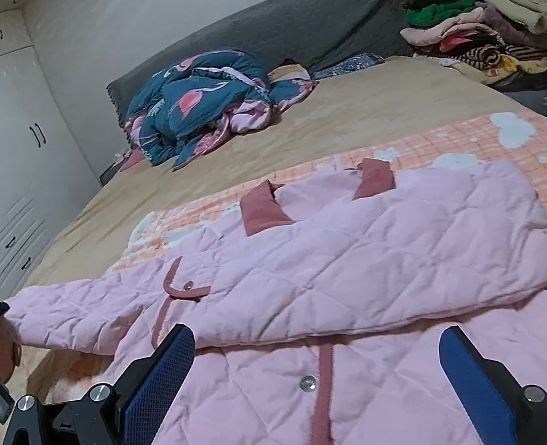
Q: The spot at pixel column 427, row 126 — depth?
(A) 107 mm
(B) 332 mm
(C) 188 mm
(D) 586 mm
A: D
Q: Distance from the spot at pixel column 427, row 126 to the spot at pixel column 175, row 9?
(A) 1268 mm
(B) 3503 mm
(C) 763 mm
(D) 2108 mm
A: D
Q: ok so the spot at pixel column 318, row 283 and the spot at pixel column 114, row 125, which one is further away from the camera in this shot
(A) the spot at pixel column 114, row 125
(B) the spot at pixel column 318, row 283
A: A
